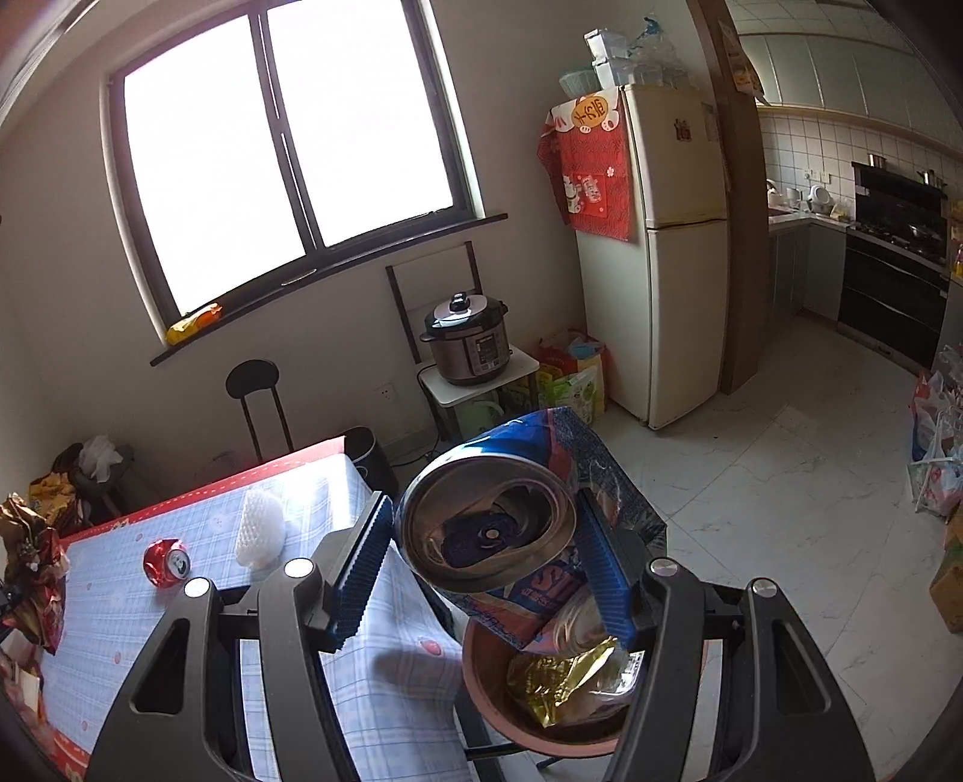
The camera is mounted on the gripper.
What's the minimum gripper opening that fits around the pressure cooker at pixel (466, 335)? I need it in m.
0.284 m

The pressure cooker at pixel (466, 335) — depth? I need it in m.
1.165 m

